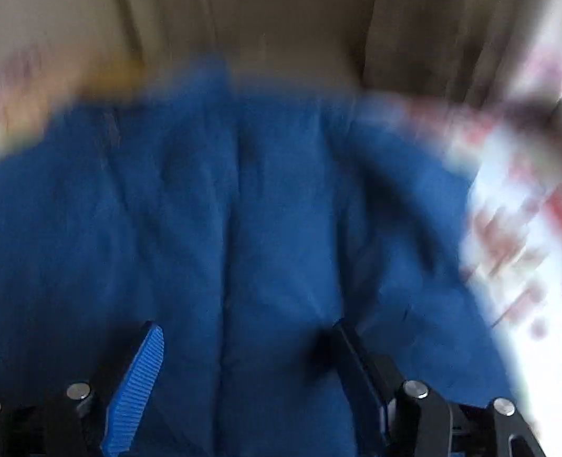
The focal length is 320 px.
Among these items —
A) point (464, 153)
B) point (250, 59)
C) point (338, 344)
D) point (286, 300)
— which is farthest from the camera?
point (250, 59)

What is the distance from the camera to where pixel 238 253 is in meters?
0.15

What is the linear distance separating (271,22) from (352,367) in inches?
38.02

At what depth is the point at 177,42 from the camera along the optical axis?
0.77m

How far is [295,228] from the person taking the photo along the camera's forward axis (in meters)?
0.16

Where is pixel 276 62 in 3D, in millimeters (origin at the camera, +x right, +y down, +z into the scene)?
(-2, -360, 643)

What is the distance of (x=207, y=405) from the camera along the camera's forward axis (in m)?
0.11

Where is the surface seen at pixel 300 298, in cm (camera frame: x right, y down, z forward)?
(0.8, 2.9, 13.4)

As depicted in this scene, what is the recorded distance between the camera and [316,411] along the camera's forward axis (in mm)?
107

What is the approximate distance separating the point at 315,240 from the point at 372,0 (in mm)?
912

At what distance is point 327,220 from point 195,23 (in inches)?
36.38

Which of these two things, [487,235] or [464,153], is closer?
[487,235]

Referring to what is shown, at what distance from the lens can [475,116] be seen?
0.875ft

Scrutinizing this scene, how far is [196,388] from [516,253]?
20.2 cm

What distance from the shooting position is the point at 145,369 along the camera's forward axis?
0.300 feet

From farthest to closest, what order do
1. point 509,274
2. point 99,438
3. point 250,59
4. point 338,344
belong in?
point 250,59 → point 509,274 → point 338,344 → point 99,438

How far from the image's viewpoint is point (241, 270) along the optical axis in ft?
0.46

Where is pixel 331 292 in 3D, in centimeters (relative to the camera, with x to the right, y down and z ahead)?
(2.2, 2.8, 13.9)

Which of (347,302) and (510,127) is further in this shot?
(510,127)

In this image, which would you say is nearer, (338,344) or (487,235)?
(338,344)

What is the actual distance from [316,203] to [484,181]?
5.72 inches

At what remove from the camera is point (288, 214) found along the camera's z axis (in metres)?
0.16

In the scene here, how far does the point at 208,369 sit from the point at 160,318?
0.099 feet
